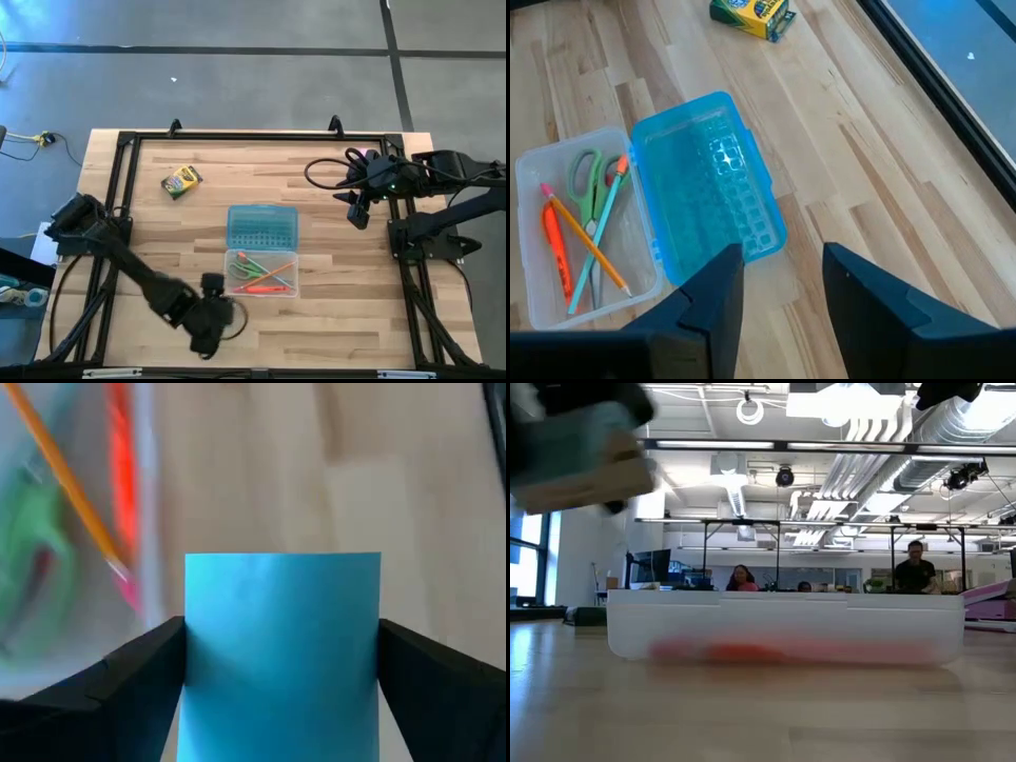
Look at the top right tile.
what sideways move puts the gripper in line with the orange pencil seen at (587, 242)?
Left: 20cm

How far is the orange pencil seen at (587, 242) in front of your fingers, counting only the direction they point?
Approx. 26cm

